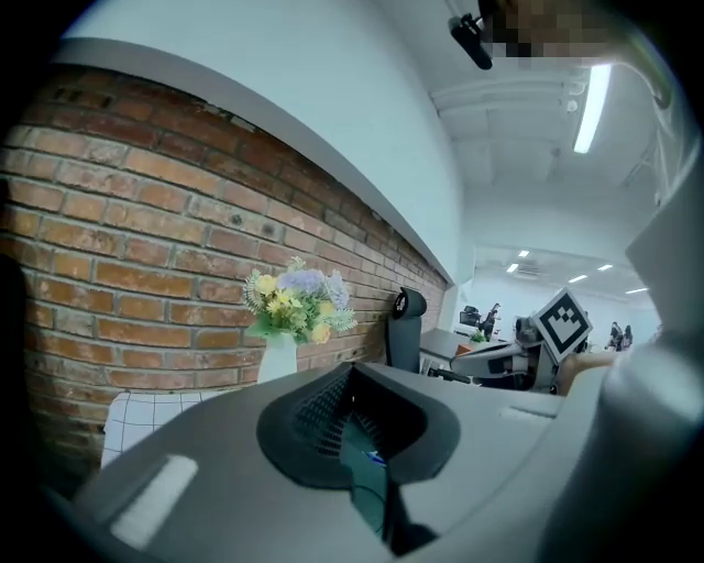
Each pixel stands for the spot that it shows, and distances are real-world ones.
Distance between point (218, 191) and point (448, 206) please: Roughly 165.8 cm.
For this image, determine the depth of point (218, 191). Roughly 28.7 cm.
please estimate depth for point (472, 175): Roughly 197.6 cm.
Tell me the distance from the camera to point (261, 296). Roughly 27.6 cm.
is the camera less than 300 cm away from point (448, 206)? Yes.
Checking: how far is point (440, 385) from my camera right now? Roughly 7.3 cm.
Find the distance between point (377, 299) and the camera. Roughly 84.9 cm.
